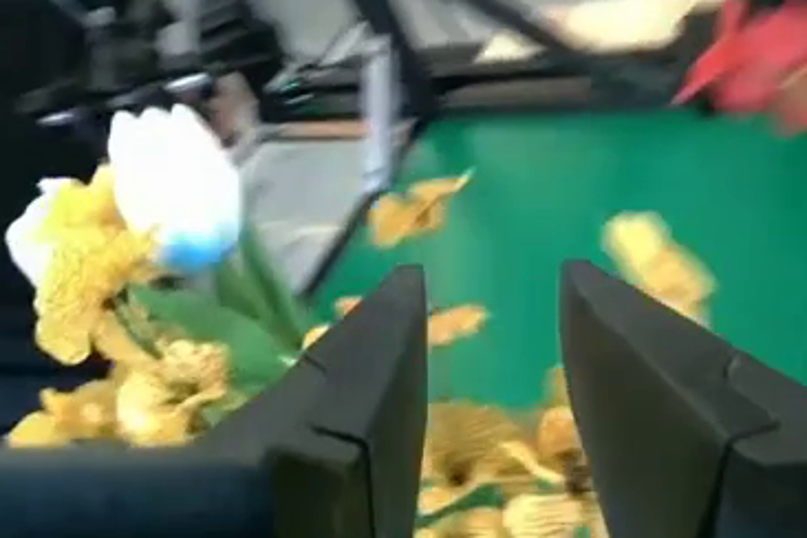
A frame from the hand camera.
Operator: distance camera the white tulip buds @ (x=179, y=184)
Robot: The depth is 19.9cm.
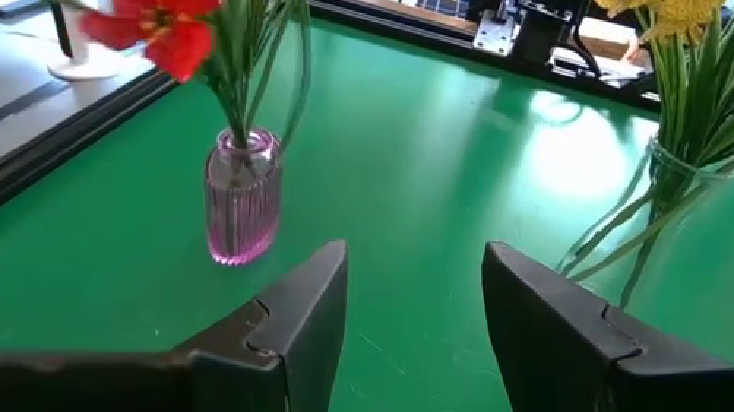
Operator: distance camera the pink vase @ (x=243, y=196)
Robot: The depth is 28.9cm.
